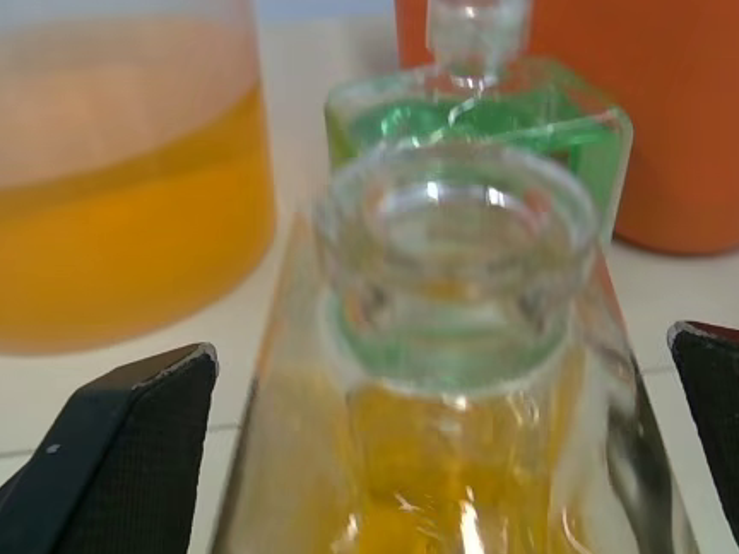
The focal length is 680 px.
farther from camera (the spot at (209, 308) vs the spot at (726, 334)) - the spot at (209, 308)
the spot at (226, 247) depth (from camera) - 264 millimeters
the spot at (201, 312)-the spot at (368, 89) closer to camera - the spot at (368, 89)
